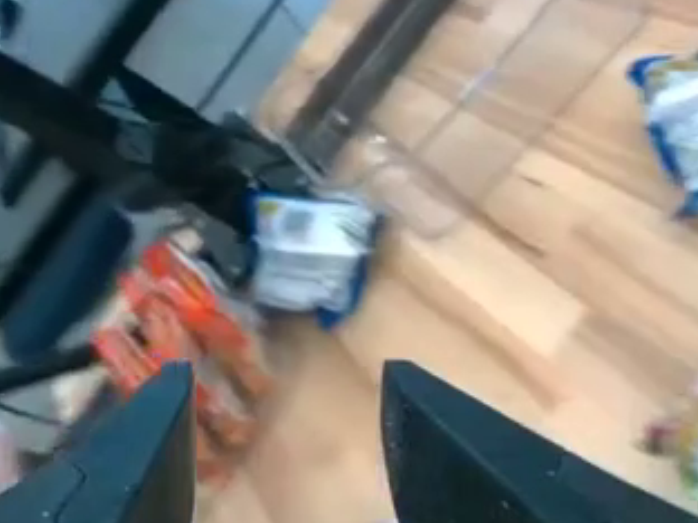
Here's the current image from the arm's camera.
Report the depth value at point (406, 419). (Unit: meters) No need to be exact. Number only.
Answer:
0.10
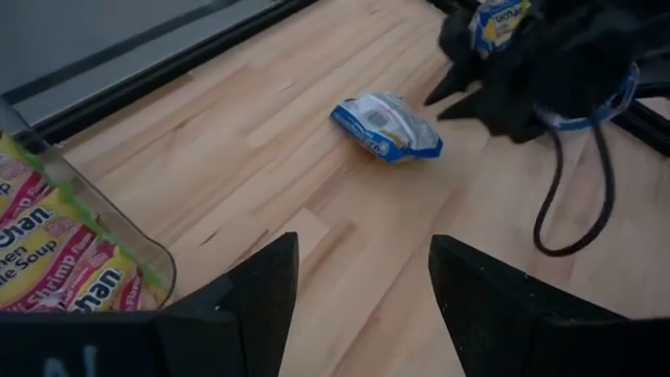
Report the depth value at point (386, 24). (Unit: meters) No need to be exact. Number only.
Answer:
0.63
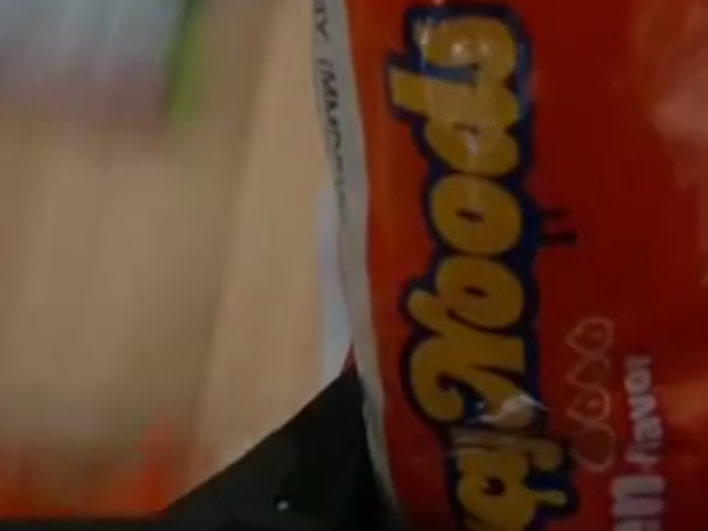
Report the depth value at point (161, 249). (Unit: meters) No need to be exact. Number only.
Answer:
0.40
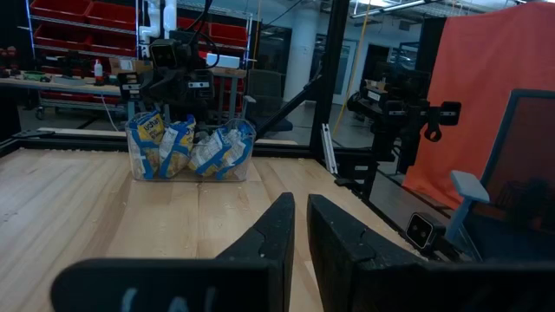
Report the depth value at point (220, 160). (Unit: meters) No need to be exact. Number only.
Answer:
0.58
